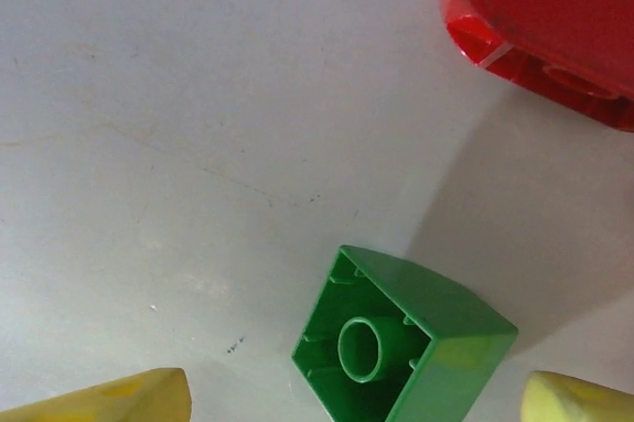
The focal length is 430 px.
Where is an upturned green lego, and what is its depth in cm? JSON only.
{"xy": [403, 352], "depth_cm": 8.6}
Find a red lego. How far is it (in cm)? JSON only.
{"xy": [573, 38], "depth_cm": 5.8}
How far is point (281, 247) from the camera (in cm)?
10.6
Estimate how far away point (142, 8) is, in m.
0.096
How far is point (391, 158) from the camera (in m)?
0.097
